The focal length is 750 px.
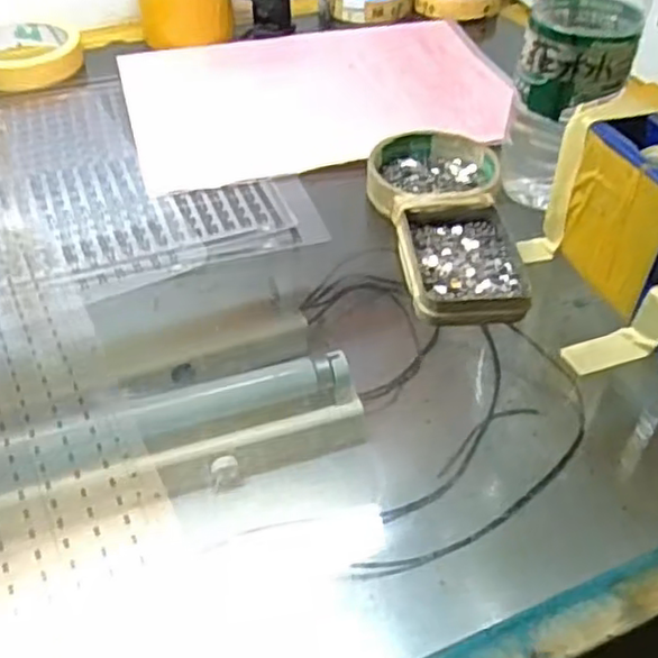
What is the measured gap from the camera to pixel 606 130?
1.289 ft

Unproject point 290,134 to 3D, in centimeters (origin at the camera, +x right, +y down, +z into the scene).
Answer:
(-2.8, -14.3, 55.3)

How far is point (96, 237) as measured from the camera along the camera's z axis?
1.484ft

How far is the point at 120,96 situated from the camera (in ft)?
1.930

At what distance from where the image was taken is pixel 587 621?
0.943 ft

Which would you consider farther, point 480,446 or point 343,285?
point 343,285

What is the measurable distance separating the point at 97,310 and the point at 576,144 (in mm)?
421

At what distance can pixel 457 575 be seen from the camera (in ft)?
2.196

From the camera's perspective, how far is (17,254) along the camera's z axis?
437mm

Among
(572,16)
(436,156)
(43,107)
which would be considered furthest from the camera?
(43,107)

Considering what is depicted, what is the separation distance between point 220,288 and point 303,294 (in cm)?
8.2

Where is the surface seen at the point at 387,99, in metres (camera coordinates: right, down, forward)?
(0.046, -0.181, 0.595)

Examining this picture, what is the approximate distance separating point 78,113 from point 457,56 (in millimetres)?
320

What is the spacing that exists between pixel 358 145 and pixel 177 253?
165 millimetres

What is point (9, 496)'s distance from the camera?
315mm

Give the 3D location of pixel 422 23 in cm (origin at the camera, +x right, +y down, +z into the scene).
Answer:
(8.6, -28.1, 69.7)

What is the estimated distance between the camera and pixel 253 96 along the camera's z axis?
23.69 inches

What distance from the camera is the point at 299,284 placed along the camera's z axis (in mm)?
657

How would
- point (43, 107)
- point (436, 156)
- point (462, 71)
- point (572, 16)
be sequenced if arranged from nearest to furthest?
point (572, 16), point (436, 156), point (43, 107), point (462, 71)

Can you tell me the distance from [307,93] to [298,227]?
18.9 centimetres

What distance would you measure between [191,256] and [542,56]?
8.91 inches

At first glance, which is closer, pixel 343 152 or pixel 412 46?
pixel 343 152

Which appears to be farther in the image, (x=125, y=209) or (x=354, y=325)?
(x=354, y=325)
